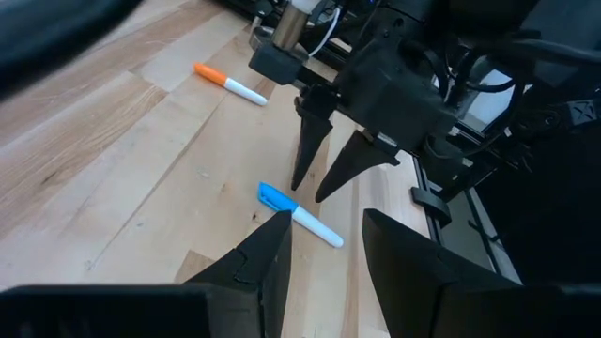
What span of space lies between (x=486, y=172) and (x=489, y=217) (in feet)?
6.702

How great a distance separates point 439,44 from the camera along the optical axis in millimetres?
212

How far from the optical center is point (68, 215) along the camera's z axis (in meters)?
0.179

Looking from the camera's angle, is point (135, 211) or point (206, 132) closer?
point (135, 211)

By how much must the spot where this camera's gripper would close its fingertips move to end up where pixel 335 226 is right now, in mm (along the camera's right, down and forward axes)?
(21, 32, 173)

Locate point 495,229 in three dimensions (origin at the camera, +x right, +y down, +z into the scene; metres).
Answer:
(1.436, 0.430, 2.246)

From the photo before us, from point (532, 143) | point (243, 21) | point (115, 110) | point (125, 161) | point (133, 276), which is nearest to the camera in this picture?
point (133, 276)

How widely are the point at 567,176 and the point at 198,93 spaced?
2.407m

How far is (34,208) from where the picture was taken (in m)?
0.173

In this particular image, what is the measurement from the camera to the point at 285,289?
0.088 metres

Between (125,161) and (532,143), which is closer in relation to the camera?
(125,161)

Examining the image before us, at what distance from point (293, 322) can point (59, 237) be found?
149mm

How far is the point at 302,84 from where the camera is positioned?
22.3cm

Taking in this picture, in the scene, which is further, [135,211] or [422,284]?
[135,211]

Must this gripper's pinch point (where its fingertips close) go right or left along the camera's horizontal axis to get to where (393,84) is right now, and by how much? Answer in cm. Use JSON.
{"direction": "right", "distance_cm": 4.1}

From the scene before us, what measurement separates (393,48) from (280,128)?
17.2 cm

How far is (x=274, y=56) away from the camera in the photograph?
8.05 inches

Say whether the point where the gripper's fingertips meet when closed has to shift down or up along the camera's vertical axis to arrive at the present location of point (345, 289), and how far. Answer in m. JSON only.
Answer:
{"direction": "down", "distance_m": 0.074}

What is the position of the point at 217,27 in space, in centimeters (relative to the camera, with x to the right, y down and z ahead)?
(-12.4, -21.1, 44.2)

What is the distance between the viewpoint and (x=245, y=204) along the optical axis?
250 mm

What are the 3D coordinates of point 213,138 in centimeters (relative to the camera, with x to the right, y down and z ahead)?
(-8.3, -3.1, 28.3)

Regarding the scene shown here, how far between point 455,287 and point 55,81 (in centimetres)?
30.5

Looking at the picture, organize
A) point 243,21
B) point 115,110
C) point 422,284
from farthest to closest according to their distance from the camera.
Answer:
1. point 243,21
2. point 115,110
3. point 422,284

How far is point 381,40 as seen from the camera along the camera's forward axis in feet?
0.656

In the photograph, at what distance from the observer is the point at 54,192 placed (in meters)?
0.184

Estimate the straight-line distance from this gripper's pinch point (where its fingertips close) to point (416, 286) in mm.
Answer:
44

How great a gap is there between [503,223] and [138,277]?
2.577 m
